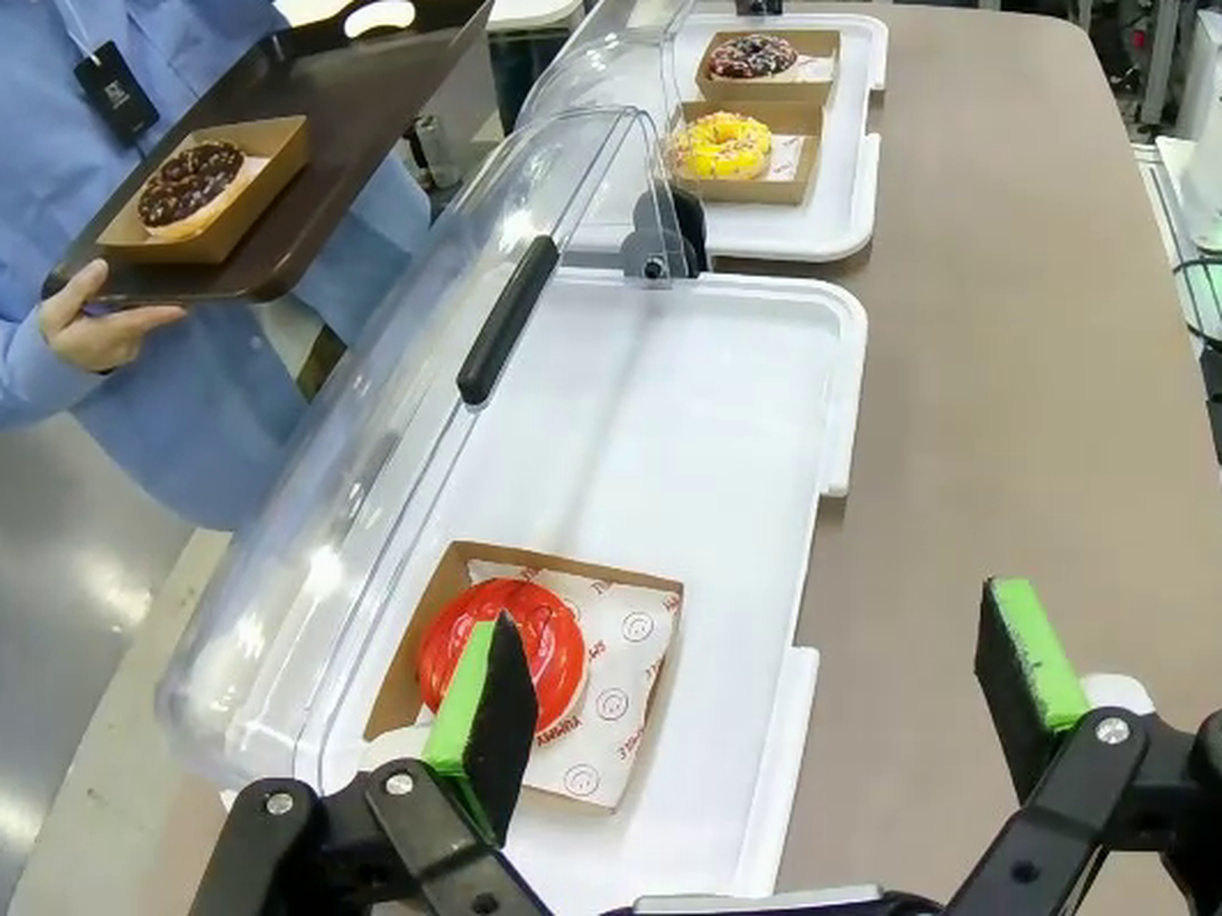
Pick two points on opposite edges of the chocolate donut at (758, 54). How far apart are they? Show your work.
True span ≈ 8.9 cm
Edge pixels: (712, 56), (797, 56)
Apparent span = 797 - 712 = 85 px
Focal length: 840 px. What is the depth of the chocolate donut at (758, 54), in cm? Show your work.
Depth = focal length × true span / apparent span = 840 × 8.9 / 85 = 88.0 cm
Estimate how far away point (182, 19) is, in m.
0.51
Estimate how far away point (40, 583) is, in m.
1.54
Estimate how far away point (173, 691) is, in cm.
28.9
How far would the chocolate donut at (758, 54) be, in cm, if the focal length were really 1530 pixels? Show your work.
Depth = focal length × true span / apparent span = 1530 × 8.9 / 85 = 160.2 cm
